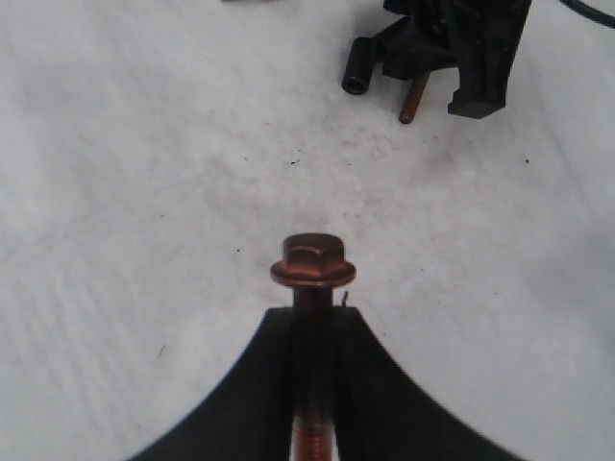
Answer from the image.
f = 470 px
i need the depth for the surface at [286, 230]
Tell me briefly. -> I'd say 0.274 meters.
How much further from the camera does the surface at [580, 395] appear to be than the surface at [95, 358]? Tell me briefly. -> The gap is 0.080 meters.
Please give distance of the surface at [95, 358] from the surface at [365, 295]. Tell me briefly. -> Around 0.146 meters.
Measure how far the surface at [286, 230] and the surface at [139, 171] are from each other. Tell me briefly. -> I get 0.087 meters.
Does the surface at [139, 171] lie beyond 0.2 meters of the camera? Answer yes or no. -> Yes
Distance of the surface at [52, 138] from the lens? Tell me briefly. -> I'd estimate 0.249 meters.
Give the depth of the surface at [365, 295] relative to the camera. Tell me briefly. -> About 0.279 meters from the camera.
